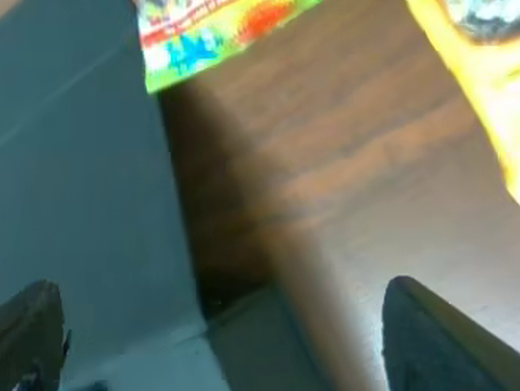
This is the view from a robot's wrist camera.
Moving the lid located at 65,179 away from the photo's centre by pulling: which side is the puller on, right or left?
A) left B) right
A
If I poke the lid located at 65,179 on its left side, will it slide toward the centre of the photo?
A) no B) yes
B
